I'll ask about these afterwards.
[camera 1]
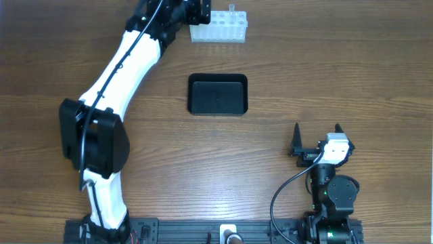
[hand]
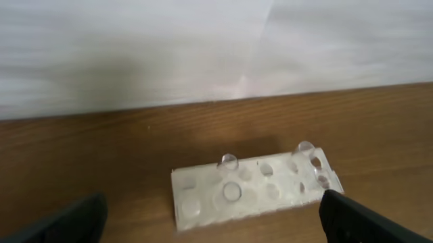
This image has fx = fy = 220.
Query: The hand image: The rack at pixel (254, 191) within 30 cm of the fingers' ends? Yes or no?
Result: Yes.
